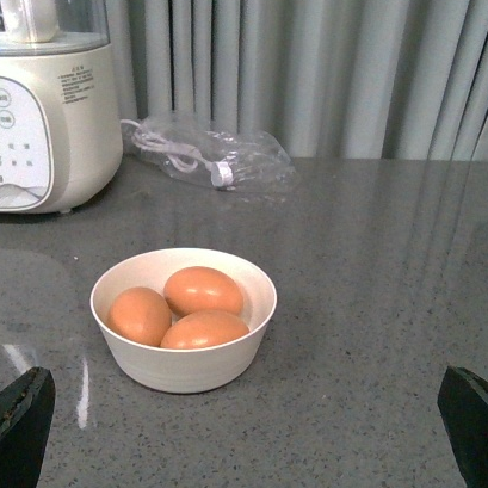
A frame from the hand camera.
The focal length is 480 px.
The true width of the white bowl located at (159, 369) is 10.6 centimeters.
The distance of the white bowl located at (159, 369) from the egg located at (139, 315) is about 3.9 centimeters.
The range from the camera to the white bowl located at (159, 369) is 27.0 centimeters.
